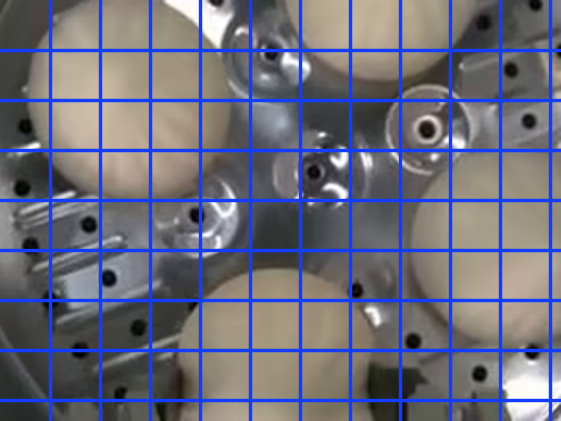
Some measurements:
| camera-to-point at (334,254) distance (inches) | 10.4 |
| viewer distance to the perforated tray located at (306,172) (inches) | 10.5 |
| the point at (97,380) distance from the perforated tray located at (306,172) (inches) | 4.6 |
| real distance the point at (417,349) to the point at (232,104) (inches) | 5.0 |
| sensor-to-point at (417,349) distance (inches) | 10.7 |
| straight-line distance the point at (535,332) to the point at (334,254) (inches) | 3.2 |
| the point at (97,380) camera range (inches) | 10.1 |
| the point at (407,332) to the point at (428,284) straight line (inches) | 1.0 |
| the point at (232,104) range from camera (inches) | 10.5 |
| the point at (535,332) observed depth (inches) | 9.4 |
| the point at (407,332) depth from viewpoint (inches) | 10.6 |
